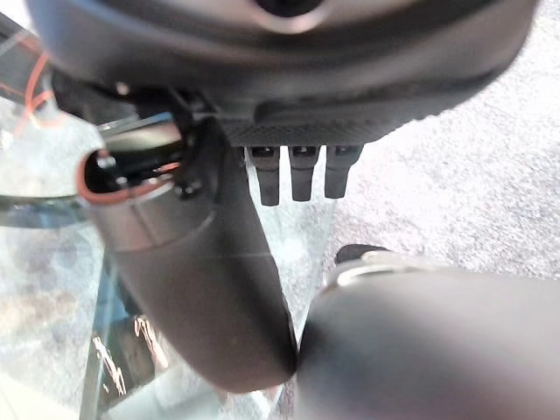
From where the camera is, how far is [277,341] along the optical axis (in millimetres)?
88

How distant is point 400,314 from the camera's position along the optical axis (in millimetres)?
135

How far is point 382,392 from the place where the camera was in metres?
0.107

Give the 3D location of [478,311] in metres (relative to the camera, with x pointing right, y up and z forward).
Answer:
(0.050, -0.023, 0.066)

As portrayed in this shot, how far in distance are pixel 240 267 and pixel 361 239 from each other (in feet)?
1.665

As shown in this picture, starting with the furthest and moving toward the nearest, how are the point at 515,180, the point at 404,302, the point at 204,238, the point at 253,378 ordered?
the point at 515,180
the point at 404,302
the point at 253,378
the point at 204,238

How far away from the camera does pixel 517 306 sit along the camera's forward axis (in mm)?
67

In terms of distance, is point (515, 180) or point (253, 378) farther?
point (515, 180)

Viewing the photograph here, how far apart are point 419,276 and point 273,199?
0.328 ft

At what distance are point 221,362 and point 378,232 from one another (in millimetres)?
509

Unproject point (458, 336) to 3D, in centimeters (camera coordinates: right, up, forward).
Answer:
(4.2, -2.7, 6.1)

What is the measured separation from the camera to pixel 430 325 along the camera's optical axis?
123 mm

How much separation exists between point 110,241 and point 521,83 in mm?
743

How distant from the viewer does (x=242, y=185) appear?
0.072m

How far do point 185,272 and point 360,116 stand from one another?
5.5 centimetres

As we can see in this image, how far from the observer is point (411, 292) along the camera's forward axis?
14.3 cm

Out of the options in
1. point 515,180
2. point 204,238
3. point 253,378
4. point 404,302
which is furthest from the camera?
point 515,180

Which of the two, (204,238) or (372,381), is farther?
(372,381)

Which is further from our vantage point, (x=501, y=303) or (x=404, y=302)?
(x=404, y=302)

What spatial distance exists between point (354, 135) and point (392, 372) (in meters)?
0.100

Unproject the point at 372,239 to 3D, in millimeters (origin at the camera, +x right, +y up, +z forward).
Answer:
(194, -41, 539)

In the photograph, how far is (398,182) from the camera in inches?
21.36

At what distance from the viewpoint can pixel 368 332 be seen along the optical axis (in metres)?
0.130
